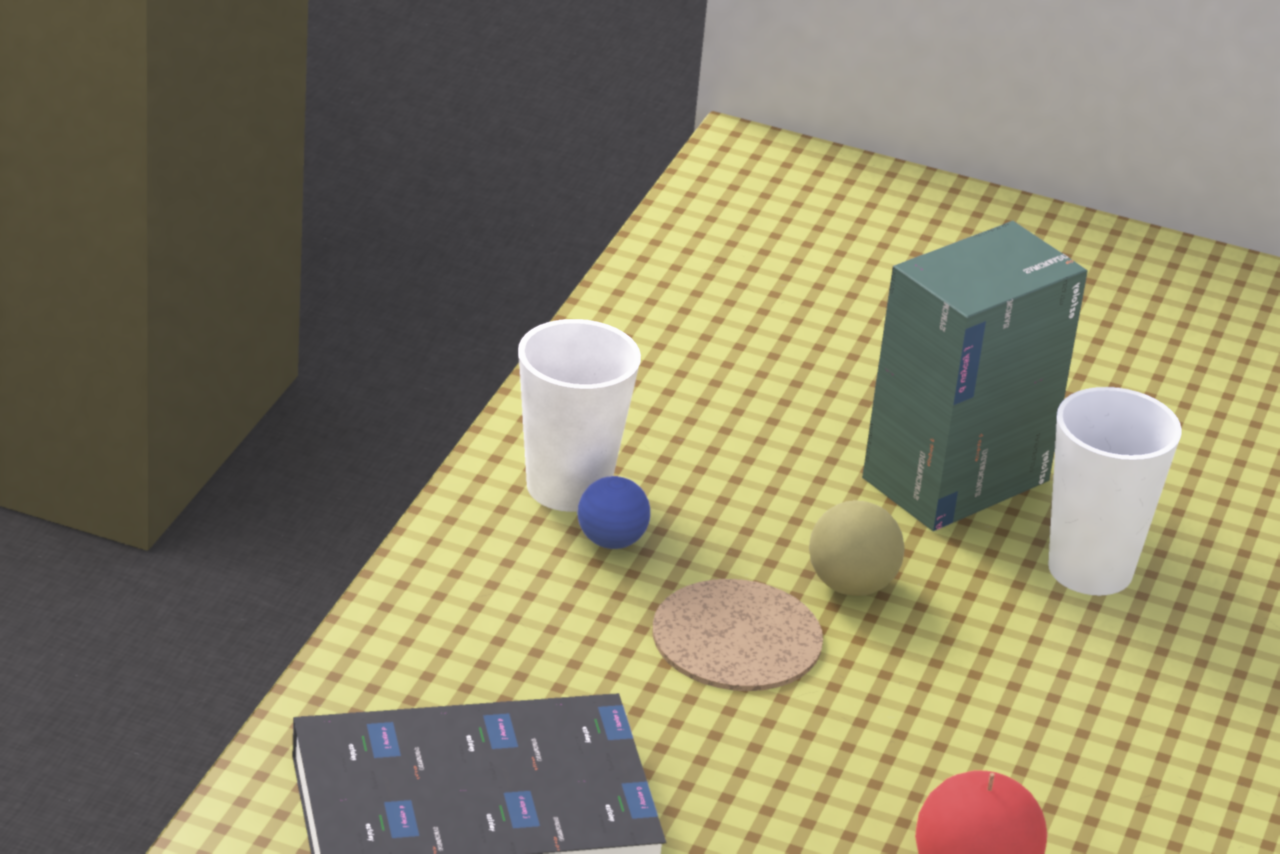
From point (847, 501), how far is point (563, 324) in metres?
0.200

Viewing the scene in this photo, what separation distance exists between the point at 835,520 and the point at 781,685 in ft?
0.355

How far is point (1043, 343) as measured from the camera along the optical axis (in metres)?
2.038

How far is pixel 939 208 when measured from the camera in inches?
93.47

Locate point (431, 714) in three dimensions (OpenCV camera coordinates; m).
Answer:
(-0.112, 0.154, 1.845)

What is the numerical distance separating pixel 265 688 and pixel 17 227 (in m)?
0.477

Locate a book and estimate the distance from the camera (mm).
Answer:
(476, 780), 1805 mm

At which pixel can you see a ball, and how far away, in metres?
(614, 512), 1.998 metres

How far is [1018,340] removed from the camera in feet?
6.628

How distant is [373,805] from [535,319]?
1.926 meters

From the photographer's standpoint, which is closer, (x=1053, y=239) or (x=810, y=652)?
(x=810, y=652)

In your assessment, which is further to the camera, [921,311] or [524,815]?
[921,311]

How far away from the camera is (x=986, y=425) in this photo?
2044 mm

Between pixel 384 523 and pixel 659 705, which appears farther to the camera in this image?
pixel 384 523

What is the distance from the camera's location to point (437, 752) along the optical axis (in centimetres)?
182.0

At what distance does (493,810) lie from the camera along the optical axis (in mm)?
1786

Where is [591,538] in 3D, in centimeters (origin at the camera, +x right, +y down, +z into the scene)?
(-2.8, 6.5, 201.2)

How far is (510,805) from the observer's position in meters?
1.791

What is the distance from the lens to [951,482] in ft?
6.727
